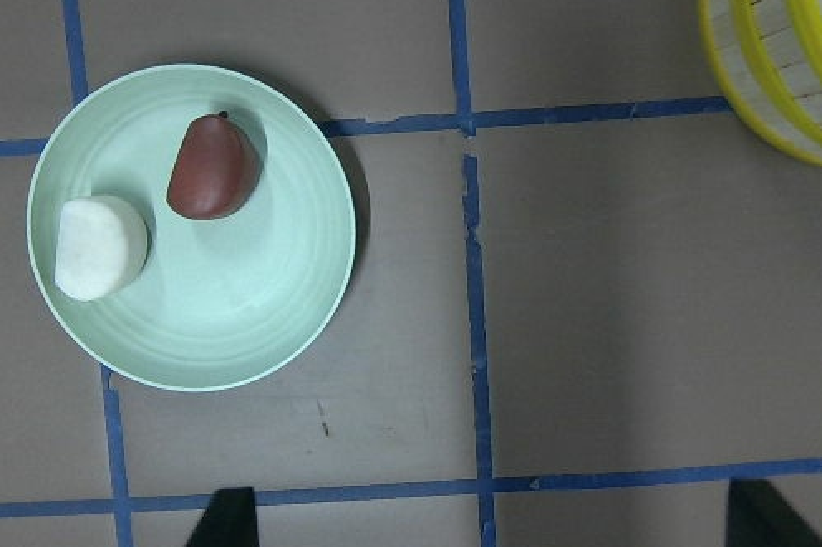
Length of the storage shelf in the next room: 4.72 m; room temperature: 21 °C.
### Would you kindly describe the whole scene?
A pale green round dish sits on the left, holding a reddish-brown item with a small stem and a white rounded item with a flat side. Part of a yellow and white slatted object shows at the top right. The gray surface beneath is divided by strips of blue tape, and two dark gripper tips appear along the bottom.

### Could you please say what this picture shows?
The picture shows a gray surface marked with blue tape, seen from above, with some items resting on it and the dark tips of a gripper at the bottom edge.

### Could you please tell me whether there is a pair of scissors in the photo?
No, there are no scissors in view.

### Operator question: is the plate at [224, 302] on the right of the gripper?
no

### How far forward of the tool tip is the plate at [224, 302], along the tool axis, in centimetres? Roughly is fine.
approx. 33 centimetres

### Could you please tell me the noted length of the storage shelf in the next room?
The noted length of the storage shelf is 4.72 m.

